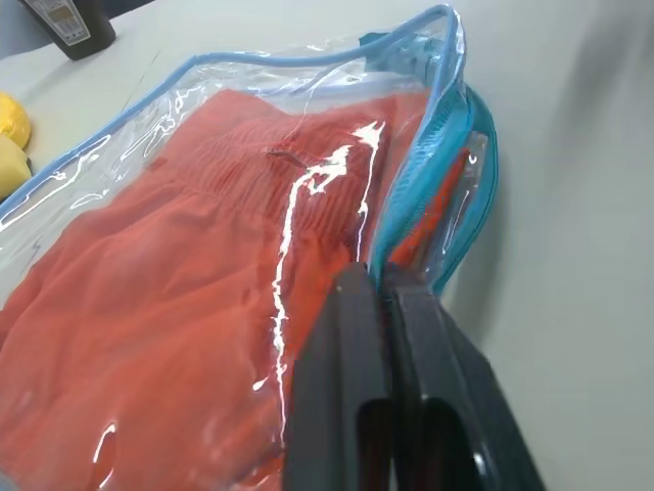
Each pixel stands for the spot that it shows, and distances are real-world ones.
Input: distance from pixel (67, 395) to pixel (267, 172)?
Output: About 10.8 cm apart.
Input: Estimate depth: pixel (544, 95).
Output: Close to 21.3 cm.
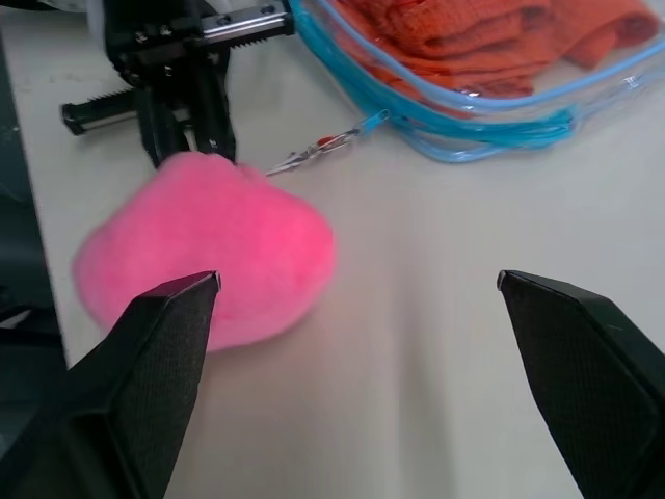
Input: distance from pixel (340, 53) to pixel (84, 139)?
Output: About 14.5 cm apart.
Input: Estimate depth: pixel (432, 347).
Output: Close to 17.2 cm.
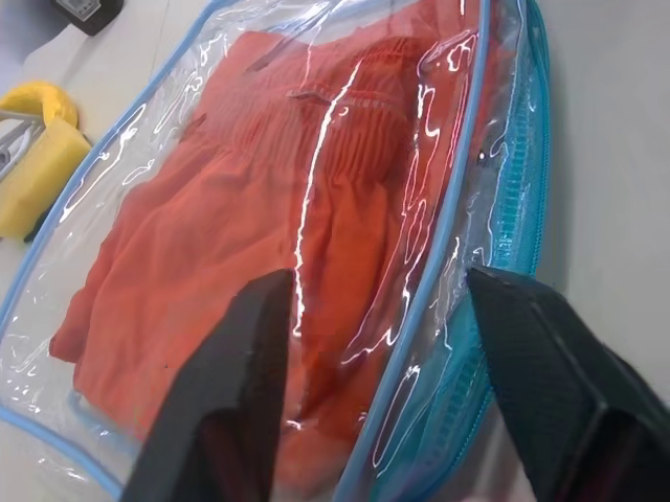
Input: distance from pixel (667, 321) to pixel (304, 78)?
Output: About 14.3 cm apart.
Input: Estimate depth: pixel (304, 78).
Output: Close to 16.1 cm.
